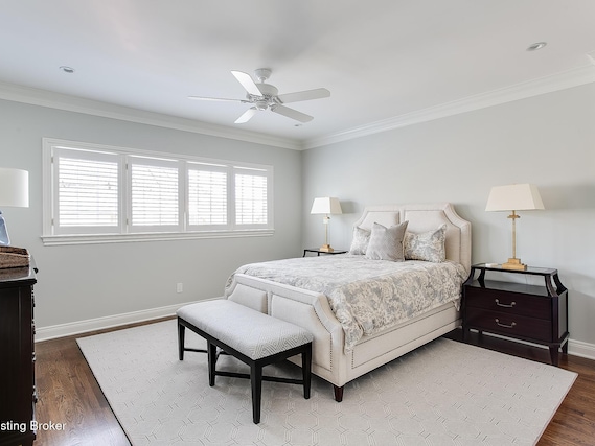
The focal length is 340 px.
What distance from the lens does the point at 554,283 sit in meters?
3.30

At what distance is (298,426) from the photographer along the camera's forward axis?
207 centimetres

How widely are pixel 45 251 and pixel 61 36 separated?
2225 mm

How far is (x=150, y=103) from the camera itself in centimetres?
384

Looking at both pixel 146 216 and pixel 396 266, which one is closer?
pixel 396 266

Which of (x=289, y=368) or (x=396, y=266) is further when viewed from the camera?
(x=396, y=266)

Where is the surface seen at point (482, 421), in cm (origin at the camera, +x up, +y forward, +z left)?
(-125, 216, -116)

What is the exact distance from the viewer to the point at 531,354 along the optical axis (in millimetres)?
3247

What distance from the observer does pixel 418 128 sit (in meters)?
4.40

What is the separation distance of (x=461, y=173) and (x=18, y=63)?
4.56m

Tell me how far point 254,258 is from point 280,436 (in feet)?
11.5

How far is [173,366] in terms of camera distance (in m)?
2.87

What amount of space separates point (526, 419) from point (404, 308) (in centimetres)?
101

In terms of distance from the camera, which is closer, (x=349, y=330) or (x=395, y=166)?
(x=349, y=330)

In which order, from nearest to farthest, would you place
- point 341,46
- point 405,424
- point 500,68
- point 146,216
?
point 405,424
point 341,46
point 500,68
point 146,216

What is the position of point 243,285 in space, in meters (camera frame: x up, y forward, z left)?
(-0.61, 3.22, 0.53)

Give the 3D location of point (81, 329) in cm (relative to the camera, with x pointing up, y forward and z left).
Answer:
(-120, 367, 244)

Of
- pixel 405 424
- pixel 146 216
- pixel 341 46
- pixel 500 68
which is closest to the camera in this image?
pixel 405 424

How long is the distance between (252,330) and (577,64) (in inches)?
142

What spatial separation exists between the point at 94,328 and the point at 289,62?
3553 mm

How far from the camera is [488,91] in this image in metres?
3.66

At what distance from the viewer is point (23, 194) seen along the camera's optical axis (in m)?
2.16

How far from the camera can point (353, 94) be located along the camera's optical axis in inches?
144
